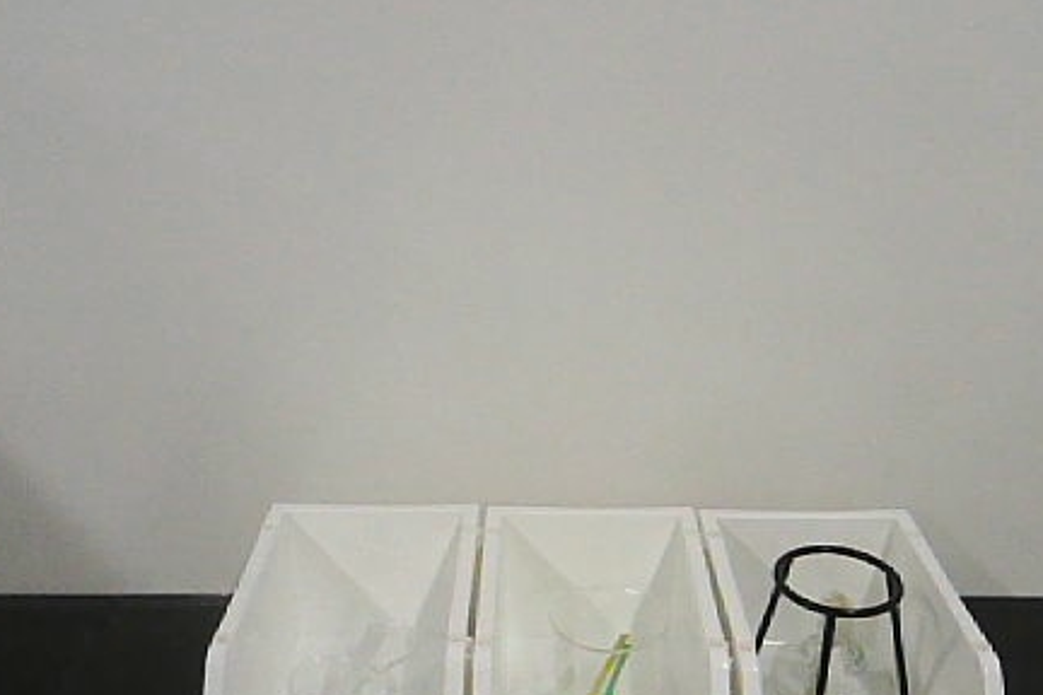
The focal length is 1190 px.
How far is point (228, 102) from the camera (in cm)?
82.0
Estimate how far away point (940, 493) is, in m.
0.942
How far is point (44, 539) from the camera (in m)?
0.963
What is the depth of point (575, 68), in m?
0.808
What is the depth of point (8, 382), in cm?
90.8
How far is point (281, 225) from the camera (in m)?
0.852
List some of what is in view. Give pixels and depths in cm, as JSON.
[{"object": "beaker in middle bin", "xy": [595, 638], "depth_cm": 89.4}, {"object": "black wire tripod stand", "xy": [896, 575], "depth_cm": 84.1}]
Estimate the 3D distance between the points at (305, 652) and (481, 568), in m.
0.176
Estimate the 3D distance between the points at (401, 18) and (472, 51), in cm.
5.1
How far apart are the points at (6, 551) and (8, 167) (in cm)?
31.5
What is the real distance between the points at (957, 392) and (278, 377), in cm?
51.6
